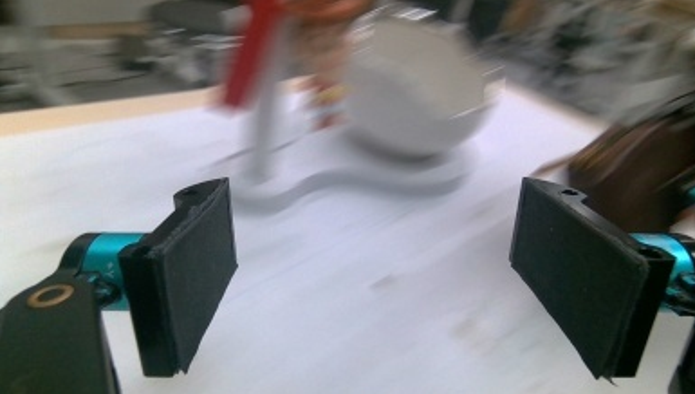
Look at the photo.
How far from the camera would you say the pouch at 634,163 is? Answer in cm. Just the number.
Answer:
24.1
Tell which is farther away: the point at 0,33 or the point at 280,295.
Answer:
point at 0,33
Which is closer to the camera if you compare the point at 246,241 and the point at 358,156?
Answer:
point at 246,241
Could you work out the distance between the pouch at 634,163 and the point at 358,156? Answer in cm. Just the number.
Answer:
18.6
Can you tell how far the point at 40,91 is from the camera? Answer in cm. Just the number.
Answer:
144.9
